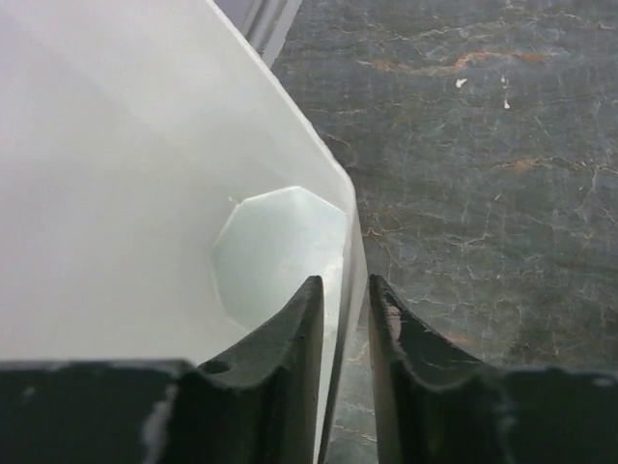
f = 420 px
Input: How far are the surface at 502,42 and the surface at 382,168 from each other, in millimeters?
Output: Around 160 millimeters, point to point.
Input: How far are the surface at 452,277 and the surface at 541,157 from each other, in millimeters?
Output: Around 134 millimeters, point to point.
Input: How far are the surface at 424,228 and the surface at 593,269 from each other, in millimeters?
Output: Around 149 millimeters, point to point.
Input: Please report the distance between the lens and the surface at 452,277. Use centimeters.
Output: Close to 36.9 centimeters.
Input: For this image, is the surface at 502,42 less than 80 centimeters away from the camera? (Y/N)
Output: Y
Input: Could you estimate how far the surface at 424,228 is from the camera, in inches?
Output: The depth is 14.9 inches.
